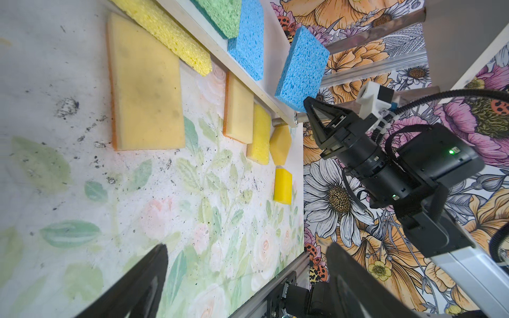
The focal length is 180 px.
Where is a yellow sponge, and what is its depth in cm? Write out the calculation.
Position in the image: (257, 153)
Opposite edges: (257, 162), (260, 106)
Size in the image = √((260 - 257)² + (162 - 106)²) = 56 px
Physical size ≈ 11.9 cm
Depth = focal length · physical size / size in the image = 180 · 11.9 / 56 = 38.2 cm
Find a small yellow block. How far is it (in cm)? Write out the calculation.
Position in the image: (283, 176)
Opposite edges: (282, 203), (284, 169)
Size in the image = √((284 - 282)² + (203 - 169)²) = 34 px
Physical size ≈ 8.8 cm
Depth = focal length · physical size / size in the image = 180 · 8.8 / 34 = 46.6 cm
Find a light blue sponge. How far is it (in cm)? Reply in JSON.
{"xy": [246, 45], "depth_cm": 24.4}
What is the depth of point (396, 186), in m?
0.266
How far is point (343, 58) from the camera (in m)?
0.749
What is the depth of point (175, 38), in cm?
19.7
